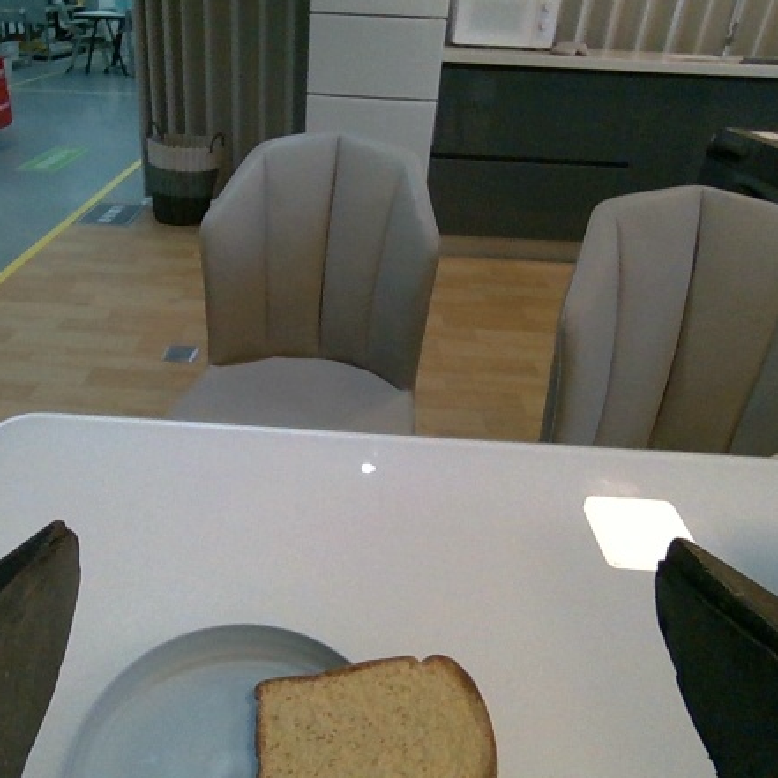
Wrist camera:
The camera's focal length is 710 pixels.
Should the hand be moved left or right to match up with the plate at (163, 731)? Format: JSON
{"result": "left"}

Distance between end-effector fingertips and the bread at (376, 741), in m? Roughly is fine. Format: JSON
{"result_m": 0.36}

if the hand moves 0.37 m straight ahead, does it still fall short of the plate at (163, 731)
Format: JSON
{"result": false}

